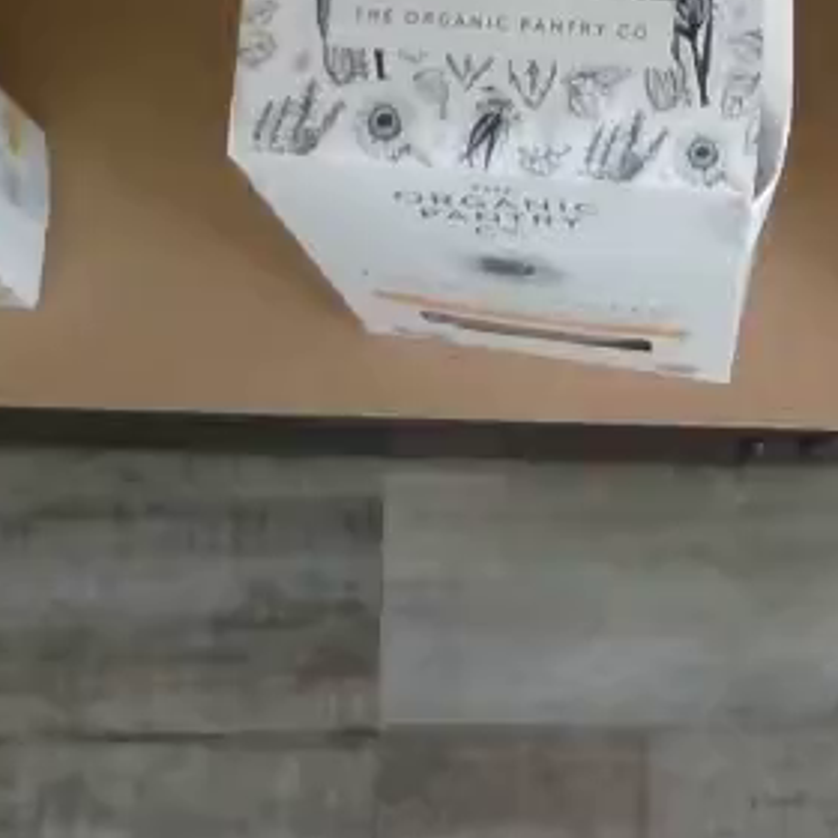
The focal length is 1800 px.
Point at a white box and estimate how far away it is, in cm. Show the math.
Location: (513, 121)
Edges: (237, 98), (781, 161)
Apparent size = √((781 - 237)² + (161 - 98)²) = 548 px
True size ≈ 12.2 cm
Distance from the camera = focal length · true size / apparent size = 1800 · 12.2 / 548 = 40.1 cm
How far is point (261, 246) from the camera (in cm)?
58.7
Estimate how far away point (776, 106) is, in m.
0.398
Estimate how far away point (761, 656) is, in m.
0.645
